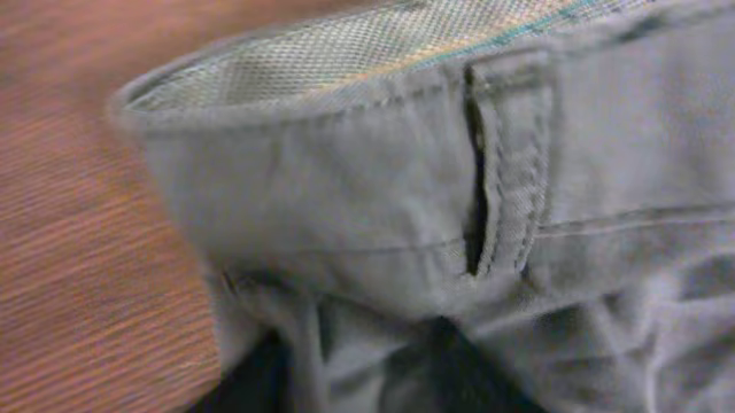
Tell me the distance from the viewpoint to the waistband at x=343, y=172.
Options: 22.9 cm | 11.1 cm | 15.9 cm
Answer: 11.1 cm
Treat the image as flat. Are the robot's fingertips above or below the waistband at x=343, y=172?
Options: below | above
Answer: below
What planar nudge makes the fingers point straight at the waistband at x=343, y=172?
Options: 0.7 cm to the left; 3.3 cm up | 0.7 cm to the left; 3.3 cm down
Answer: 0.7 cm to the left; 3.3 cm up
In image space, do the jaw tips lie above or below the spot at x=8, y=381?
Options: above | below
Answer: above
